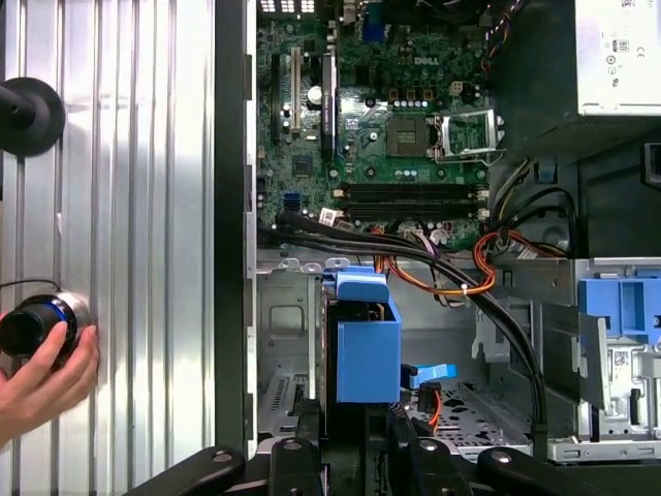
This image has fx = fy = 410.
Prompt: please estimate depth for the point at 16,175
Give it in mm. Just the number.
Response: 433

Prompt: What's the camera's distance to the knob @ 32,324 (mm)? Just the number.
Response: 387

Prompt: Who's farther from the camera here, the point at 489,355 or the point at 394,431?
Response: point at 489,355

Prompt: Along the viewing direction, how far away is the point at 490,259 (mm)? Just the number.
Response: 419

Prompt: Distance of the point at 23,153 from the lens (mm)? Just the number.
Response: 430

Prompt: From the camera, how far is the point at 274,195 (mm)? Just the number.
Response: 426

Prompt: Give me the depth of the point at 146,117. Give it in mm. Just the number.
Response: 438

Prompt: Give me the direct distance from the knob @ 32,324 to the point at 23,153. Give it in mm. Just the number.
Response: 185

